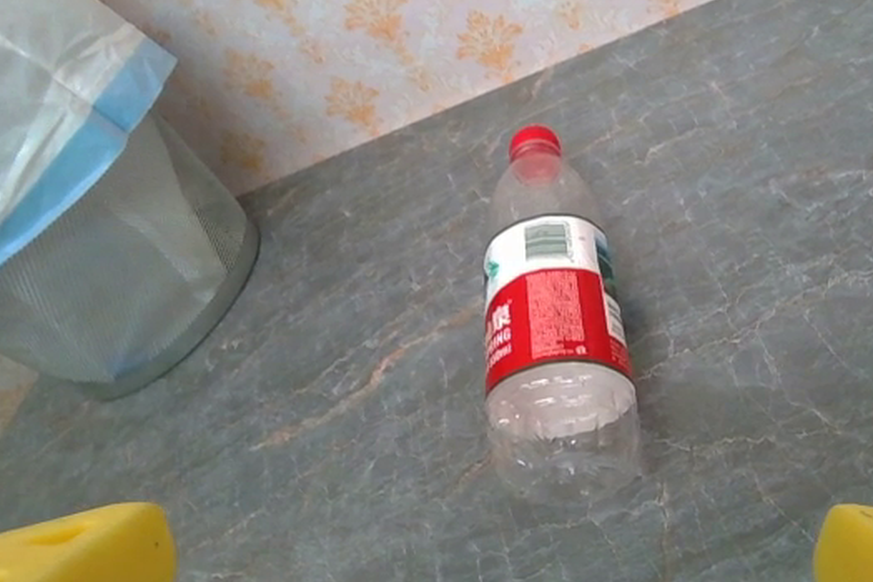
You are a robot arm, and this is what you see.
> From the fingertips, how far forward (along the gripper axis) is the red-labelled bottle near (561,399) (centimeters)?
15.0 centimeters
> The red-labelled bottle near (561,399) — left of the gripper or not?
no
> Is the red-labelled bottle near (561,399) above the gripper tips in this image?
yes
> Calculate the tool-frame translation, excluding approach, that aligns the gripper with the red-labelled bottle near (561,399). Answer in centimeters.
right 2.8 centimeters and down 8.3 centimeters
